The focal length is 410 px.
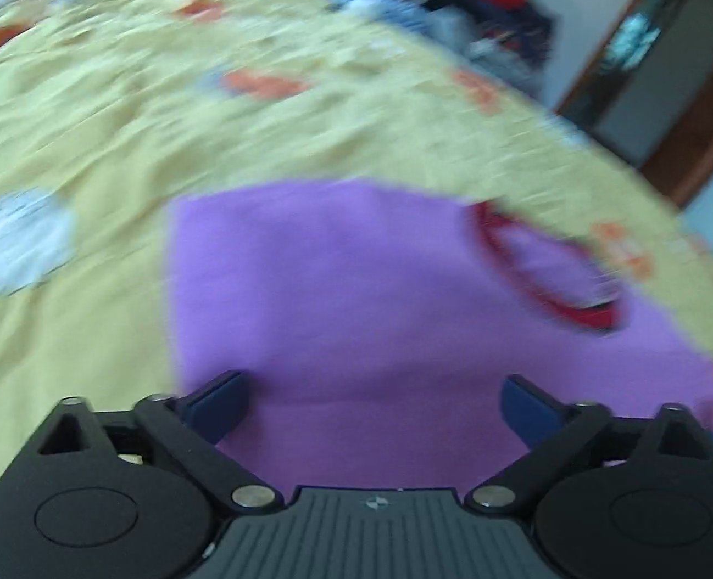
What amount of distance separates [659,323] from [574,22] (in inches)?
87.12

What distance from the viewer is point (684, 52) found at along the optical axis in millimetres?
2293

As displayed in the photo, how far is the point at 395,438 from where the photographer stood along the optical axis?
16.6 cm

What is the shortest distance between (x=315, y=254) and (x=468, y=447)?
12.2cm

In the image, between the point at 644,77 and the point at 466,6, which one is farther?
the point at 644,77

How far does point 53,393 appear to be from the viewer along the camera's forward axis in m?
0.125

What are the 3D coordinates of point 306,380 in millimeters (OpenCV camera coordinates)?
(-21, 38, 166)

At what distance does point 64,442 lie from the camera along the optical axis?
7.5 cm

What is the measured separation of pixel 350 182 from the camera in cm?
25.5

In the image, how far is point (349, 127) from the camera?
31.3 centimetres

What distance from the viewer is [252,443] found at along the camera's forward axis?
0.144m

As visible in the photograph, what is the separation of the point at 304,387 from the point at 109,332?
0.285 ft

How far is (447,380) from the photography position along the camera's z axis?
0.196 m

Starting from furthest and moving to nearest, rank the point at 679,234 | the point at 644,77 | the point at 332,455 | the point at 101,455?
the point at 644,77 > the point at 679,234 > the point at 332,455 > the point at 101,455

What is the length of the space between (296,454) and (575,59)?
2.498m

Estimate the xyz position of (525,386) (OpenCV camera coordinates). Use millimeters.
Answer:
(55, 32, 123)

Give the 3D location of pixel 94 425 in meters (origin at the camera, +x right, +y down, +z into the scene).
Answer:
(-0.060, 0.031, 0.076)

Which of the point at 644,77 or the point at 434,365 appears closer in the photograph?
the point at 434,365

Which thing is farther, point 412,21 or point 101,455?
point 412,21

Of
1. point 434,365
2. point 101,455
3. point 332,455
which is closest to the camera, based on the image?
point 101,455

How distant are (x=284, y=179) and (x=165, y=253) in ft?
0.294

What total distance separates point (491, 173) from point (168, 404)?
0.358 m

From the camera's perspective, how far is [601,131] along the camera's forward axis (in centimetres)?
320.4
